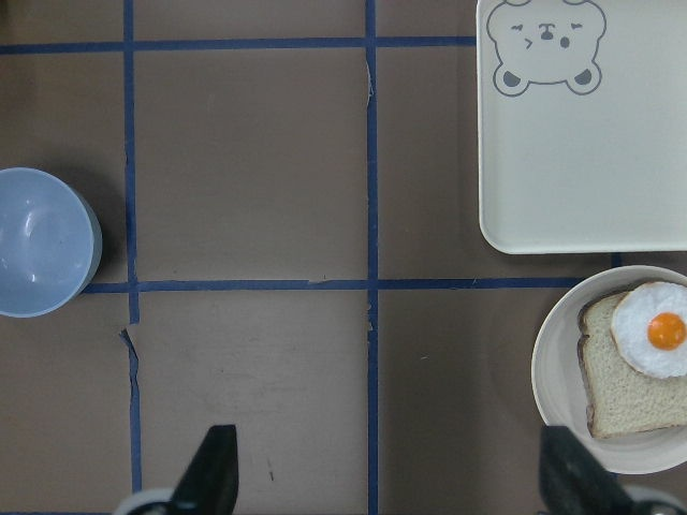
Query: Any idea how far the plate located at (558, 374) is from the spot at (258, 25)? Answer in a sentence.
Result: The real-world distance between the plate located at (558, 374) and the spot at (258, 25) is approximately 441 mm.
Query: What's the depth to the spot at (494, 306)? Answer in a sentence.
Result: The camera is separated from the spot at (494, 306) by 493 mm.
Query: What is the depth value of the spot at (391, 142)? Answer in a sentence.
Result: Seen from the camera, the spot at (391, 142) lies at a depth of 484 mm.
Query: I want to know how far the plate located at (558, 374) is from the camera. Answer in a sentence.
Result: The plate located at (558, 374) appears at a camera distance of 481 mm.
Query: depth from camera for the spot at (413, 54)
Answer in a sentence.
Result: In this image, the depth of the spot at (413, 54) is roughly 476 mm.
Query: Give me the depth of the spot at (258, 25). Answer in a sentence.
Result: The distance from the camera to the spot at (258, 25) is 477 mm.
